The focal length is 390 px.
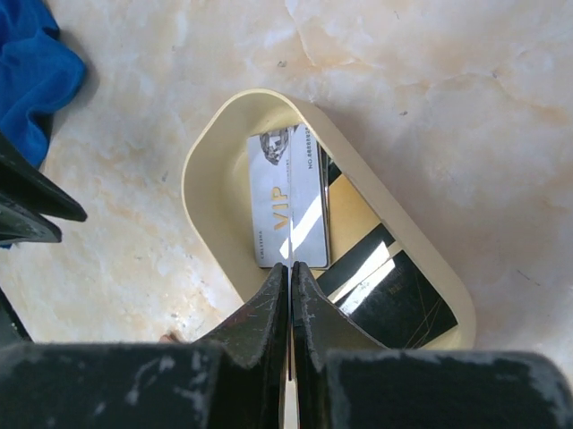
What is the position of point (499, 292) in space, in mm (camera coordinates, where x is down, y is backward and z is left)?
(40, -190, -107)

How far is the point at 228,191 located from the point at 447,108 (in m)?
0.147

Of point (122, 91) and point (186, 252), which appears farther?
point (122, 91)

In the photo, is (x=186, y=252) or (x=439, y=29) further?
(x=186, y=252)

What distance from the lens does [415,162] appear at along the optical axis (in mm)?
206

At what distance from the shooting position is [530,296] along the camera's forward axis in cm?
18.2

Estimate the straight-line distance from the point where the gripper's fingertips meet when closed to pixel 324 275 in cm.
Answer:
8.5

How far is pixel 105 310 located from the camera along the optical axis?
1.252ft

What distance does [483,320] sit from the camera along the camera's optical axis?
7.67 inches

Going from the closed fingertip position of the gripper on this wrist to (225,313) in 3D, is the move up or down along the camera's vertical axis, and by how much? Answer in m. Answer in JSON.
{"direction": "down", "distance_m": 0.053}

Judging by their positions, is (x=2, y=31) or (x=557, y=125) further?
(x=2, y=31)

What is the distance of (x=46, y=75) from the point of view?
15.03 inches

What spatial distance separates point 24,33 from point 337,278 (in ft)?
1.322

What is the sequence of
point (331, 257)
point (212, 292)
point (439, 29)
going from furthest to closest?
point (212, 292) > point (331, 257) > point (439, 29)

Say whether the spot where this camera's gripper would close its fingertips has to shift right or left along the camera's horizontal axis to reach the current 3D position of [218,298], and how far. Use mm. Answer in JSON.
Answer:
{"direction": "left", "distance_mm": 53}

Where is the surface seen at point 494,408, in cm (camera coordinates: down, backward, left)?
(1.6, -3.0, -1.7)

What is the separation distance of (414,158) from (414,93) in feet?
0.113

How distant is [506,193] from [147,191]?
0.267 metres

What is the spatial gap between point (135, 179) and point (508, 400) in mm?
341

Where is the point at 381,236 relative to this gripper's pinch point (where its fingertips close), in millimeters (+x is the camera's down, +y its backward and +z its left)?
(-10, -59, -50)

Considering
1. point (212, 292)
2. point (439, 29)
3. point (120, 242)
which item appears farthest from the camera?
point (120, 242)

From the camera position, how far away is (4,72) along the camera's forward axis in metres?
0.424

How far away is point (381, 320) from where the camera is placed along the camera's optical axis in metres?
0.214

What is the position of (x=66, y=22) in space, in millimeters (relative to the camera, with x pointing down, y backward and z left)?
(-179, -366, 204)

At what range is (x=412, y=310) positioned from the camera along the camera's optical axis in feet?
0.671

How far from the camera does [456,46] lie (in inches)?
7.45

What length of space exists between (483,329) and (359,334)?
14.9 centimetres
